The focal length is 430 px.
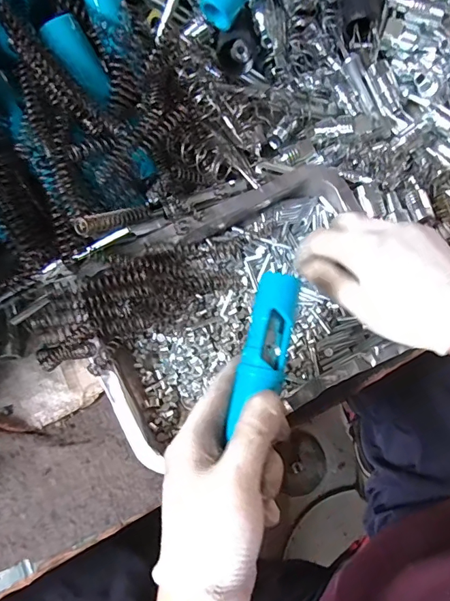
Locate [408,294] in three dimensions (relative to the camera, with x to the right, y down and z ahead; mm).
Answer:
(128, -4, 288)

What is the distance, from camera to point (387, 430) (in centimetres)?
51.3

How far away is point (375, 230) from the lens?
29.2 centimetres

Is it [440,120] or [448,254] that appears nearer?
[448,254]

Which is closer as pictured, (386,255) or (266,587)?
(386,255)

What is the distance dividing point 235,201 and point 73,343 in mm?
175

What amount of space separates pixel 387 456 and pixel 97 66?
1.658 ft

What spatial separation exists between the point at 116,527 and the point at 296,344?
0.20 m

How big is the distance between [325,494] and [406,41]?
2.486 feet

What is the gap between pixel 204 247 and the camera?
386mm

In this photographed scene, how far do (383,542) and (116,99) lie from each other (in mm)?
447

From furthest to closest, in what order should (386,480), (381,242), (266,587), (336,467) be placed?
(336,467)
(386,480)
(266,587)
(381,242)

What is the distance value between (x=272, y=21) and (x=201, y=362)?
0.994 ft

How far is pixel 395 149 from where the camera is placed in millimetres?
392

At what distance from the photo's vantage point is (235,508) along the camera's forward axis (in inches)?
8.57

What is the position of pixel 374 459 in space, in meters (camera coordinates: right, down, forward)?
(0.192, 0.204, 0.523)

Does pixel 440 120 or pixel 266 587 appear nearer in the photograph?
pixel 440 120

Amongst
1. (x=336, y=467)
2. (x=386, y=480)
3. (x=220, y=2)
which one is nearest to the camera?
(x=220, y=2)

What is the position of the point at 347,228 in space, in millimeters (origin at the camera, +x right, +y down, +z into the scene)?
(91, -51, 312)

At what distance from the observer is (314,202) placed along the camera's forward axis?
0.40 meters

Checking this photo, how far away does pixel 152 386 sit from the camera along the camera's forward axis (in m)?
0.35

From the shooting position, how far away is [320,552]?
0.79 meters

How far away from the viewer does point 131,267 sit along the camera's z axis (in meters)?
0.36
